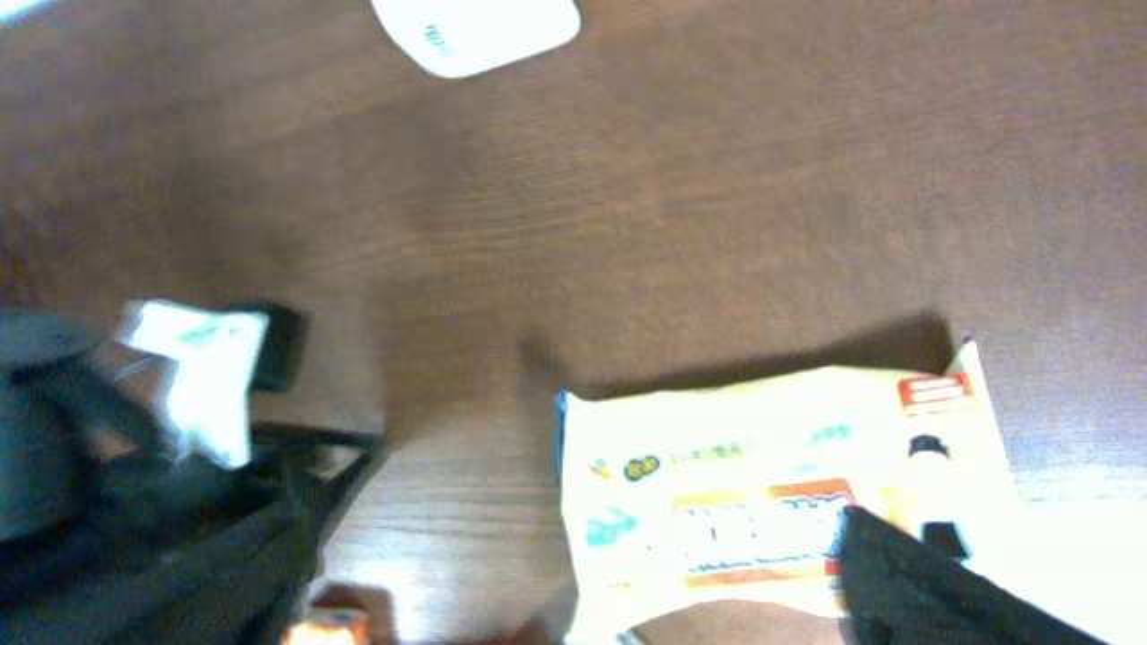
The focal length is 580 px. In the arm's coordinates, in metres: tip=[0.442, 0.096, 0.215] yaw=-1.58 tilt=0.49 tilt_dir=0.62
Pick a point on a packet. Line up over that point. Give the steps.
Packet: at (714, 475)
Going straight down, the gripper lands at: (696, 370)
Offset right in the picture ≈ 0.011 m
Offset up in the picture ≈ -0.055 m
Picture right, in the arm's axes = (cos(yaw), sin(yaw)) = (cos(-1.58), sin(-1.58)) = (-0.009, -1.000)
Picture up, in the arm's axes = (-sin(yaw), cos(yaw)) = (1.000, -0.009)
Move = offset right * picture right + offset up * picture up = 0.011 * (-0.009, -1.000) + (-0.055) * (1.000, -0.009) = (-0.055, -0.011) m
Goal = tip + move = (0.442, 0.096) + (-0.055, -0.011) = (0.387, 0.085) m
Length of the move = sqrt((-0.055)^2 + (-0.011)^2) = 0.056 m
Lined up to begin with (within 0.02 m)? 0.056 >= 0.02, so no
